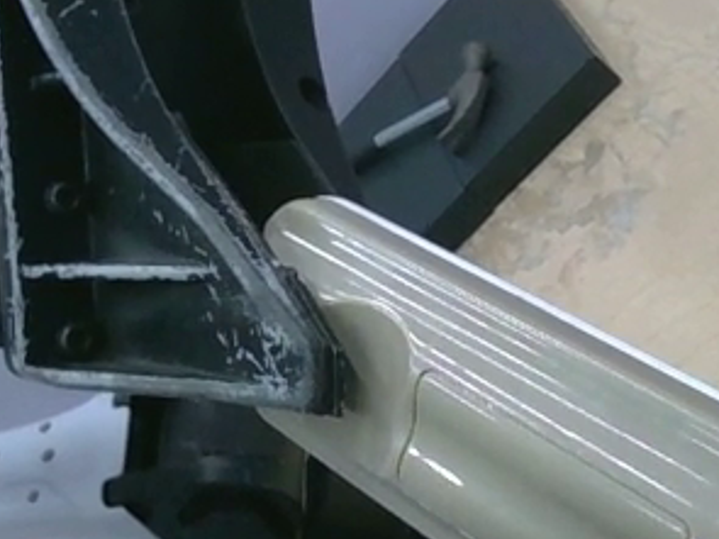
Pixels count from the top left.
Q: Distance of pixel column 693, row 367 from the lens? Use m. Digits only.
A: 0.44
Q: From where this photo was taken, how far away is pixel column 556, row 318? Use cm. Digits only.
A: 17
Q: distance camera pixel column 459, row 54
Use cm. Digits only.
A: 65
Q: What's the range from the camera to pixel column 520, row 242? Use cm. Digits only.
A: 57
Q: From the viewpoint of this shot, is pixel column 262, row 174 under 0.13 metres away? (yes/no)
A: No
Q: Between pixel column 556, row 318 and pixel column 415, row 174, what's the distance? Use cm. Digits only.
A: 46
